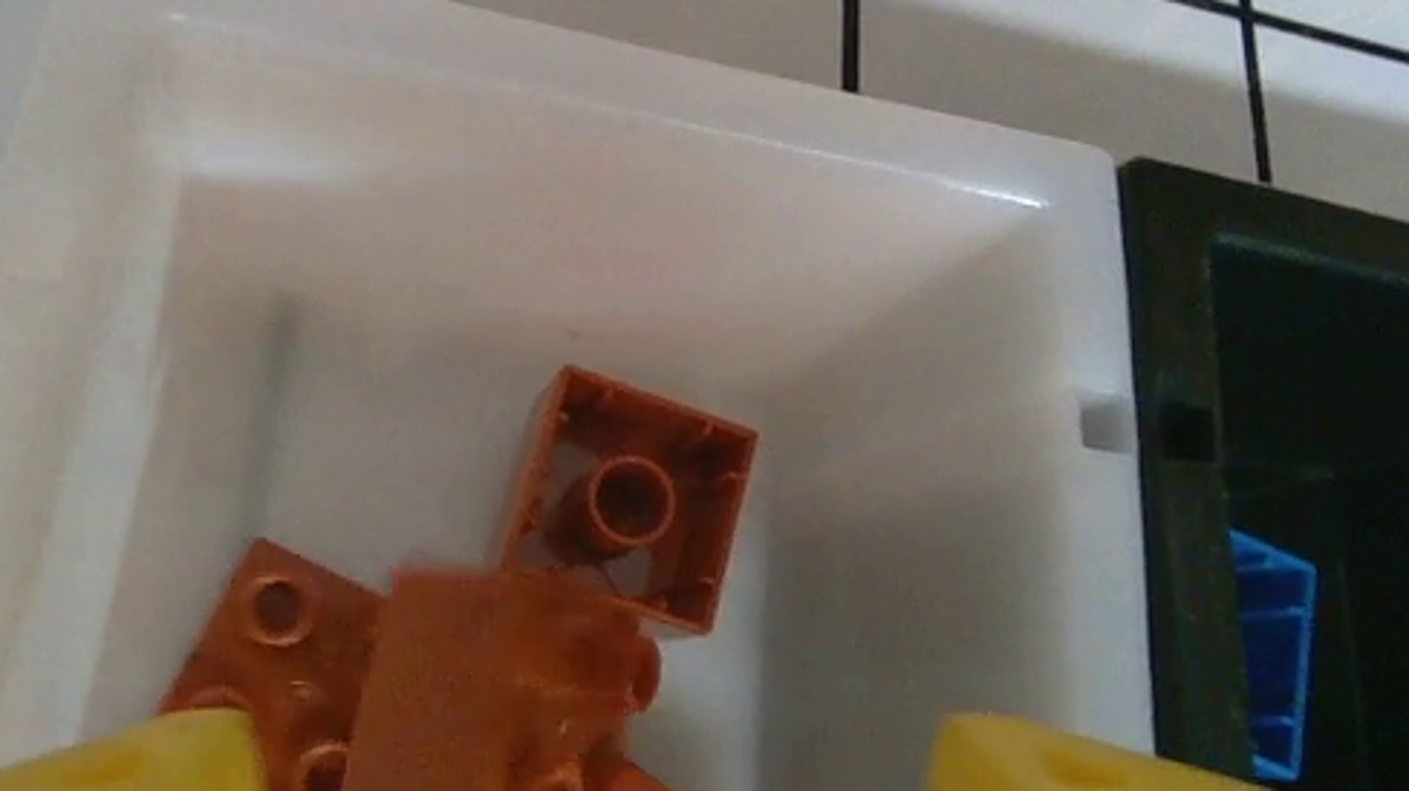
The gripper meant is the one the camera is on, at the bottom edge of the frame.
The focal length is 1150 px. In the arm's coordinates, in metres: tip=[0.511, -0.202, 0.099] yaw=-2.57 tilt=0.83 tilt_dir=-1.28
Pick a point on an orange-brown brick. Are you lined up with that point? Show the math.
Orange-brown brick: pixel (503, 676)
Spot straight below the gripper: (462, 757)
Gap right in the picture ≈ 0.005 m
Gap up in the picture ≈ 0.010 m
Picture right, in the arm's axes = (cos(yaw), sin(yaw)) = (cos(-2.57), sin(-2.57)) = (-0.841, -0.541)
Picture up, in the arm's axes = (-sin(yaw), cos(yaw)) = (0.541, -0.841)
Move = gap right · picture right + gap up · picture up = 0.005 · (-0.841, -0.541) + 0.010 · (0.541, -0.841) = (0.001, -0.011) m
New position = tip + move = (0.511, -0.202) + (0.001, -0.011) = (0.512, -0.213) m
Length of the move = √(0.001² + (-0.011)²) = 0.011 m
Lined up (within 0.02 m)? 0.011 < 0.02, so yes
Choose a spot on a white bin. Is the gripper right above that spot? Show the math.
White bin: pixel (310, 223)
Spot straight below the gripper: (462, 757)
Gap right in the picture ≈ -0.024 m
Gap up in the picture ≈ 0.068 m
Picture right, in the arm's axes = (cos(yaw), sin(yaw)) = (cos(-2.57), sin(-2.57)) = (-0.841, -0.541)
Picture up, in the arm's axes = (-sin(yaw), cos(yaw)) = (0.541, -0.841)
Move = gap right · picture right + gap up · picture up = -0.024 · (-0.841, -0.541) + 0.068 · (0.541, -0.841) = (0.057, -0.044) m
New position = tip + move = (0.511, -0.202) + (0.057, -0.044) = (0.568, -0.246) m
Length of the move = √(0.057² + (-0.044)²) = 0.072 m
Lined up (within 0.02 m)? 0.072 ≥ 0.02, so no
